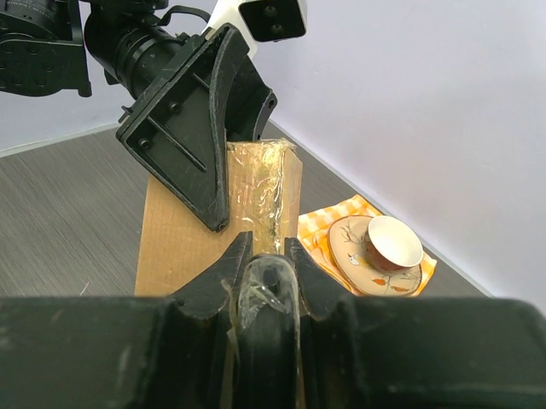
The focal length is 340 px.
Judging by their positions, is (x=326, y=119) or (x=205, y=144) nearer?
(x=205, y=144)

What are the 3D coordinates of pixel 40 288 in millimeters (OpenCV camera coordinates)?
(-328, 118, 464)

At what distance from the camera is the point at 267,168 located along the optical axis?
0.656 ft

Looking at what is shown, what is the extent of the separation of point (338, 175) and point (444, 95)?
29.8cm

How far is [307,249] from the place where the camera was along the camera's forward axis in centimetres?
63.9

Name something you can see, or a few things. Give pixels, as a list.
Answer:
- clear tape (261, 184)

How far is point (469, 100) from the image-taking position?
0.623 m

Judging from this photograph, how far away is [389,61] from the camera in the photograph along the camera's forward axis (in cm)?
69.1

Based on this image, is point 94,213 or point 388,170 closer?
point 94,213

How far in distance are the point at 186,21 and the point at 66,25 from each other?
607 mm

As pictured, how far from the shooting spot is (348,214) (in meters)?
0.739

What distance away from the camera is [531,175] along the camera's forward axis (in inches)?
23.73

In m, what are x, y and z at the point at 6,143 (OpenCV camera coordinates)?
(-0.532, -0.121, 0.656)

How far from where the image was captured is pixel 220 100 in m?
0.205

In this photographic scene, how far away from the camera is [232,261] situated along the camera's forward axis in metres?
0.108

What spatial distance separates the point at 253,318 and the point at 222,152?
140 mm

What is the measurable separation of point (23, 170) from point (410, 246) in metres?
0.717
